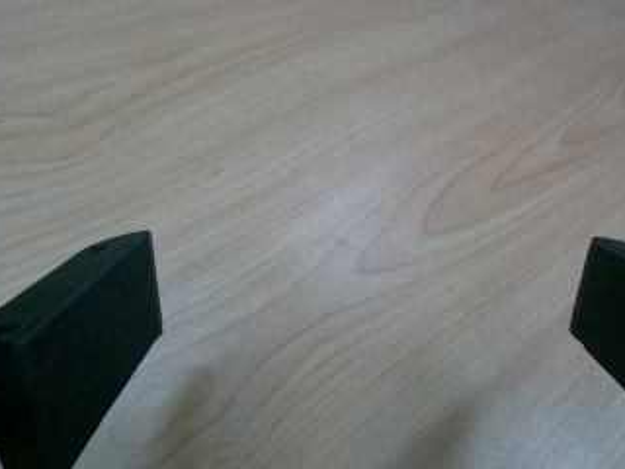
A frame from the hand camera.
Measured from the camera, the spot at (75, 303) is 6 centimetres away.
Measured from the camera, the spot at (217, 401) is 11 centimetres away.
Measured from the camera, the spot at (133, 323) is 8 centimetres away.
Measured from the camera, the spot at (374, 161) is 16 centimetres away.
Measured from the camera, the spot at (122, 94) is 17 centimetres away.
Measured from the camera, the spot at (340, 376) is 11 centimetres away.
